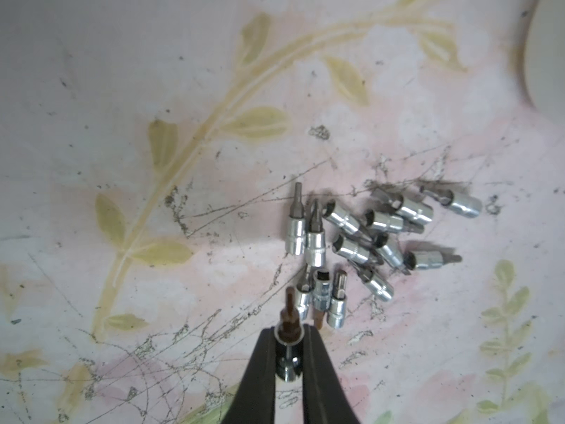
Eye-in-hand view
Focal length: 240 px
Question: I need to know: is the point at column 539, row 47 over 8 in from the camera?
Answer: no

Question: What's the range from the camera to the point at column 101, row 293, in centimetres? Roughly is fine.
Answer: That's 13 cm.

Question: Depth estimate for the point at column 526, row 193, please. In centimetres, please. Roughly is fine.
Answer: 13 cm from the camera.

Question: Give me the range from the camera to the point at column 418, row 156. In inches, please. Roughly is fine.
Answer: 5 in from the camera.

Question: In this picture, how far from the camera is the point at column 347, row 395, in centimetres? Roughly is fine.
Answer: 18 cm, roughly.

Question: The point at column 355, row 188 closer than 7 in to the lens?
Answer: yes

